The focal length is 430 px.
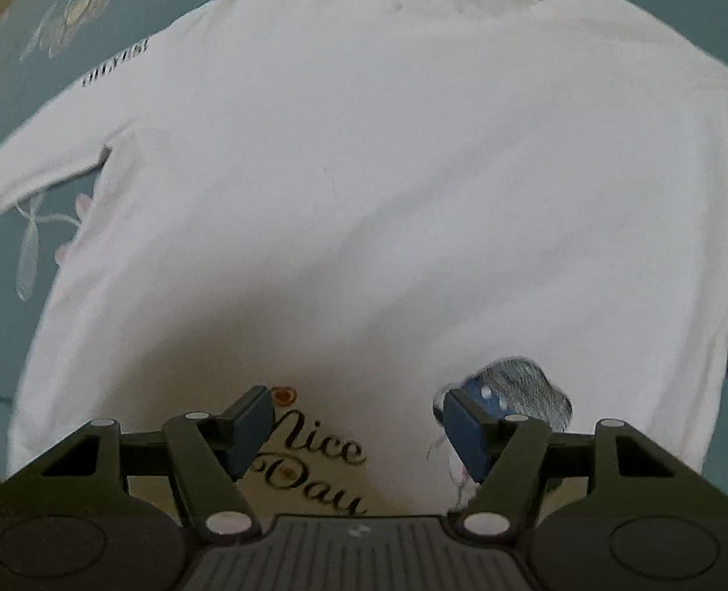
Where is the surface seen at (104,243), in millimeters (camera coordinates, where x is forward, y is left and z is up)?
(282, 193, 39)

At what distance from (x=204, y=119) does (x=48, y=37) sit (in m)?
0.50

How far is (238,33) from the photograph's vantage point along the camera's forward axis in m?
0.30

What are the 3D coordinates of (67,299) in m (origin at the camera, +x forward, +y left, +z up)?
(0.283, 0.229, -0.003)

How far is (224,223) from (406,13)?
187 millimetres

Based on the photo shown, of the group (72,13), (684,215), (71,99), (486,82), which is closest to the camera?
(684,215)

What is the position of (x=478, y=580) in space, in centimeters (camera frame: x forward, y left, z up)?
(4.5, -1.5, -3.6)

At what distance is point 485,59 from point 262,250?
0.17 m

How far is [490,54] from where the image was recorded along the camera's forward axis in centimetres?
22.7

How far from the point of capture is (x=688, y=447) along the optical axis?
152 mm

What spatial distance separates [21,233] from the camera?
1.092 feet

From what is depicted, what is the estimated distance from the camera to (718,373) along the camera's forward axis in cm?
15.4

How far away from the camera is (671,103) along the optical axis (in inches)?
7.39

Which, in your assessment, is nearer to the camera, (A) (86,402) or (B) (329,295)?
(B) (329,295)

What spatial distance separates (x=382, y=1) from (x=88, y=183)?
0.28m

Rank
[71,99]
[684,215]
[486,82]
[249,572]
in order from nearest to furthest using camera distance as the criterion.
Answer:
1. [249,572]
2. [684,215]
3. [486,82]
4. [71,99]

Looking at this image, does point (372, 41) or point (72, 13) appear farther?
point (72, 13)

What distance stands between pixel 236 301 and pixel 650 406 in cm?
21.9

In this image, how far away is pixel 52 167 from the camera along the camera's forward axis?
335mm

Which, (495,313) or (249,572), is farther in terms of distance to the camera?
(495,313)

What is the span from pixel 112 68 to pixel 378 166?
330 mm

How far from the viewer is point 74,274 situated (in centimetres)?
28.6

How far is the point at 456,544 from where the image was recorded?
0.175 ft
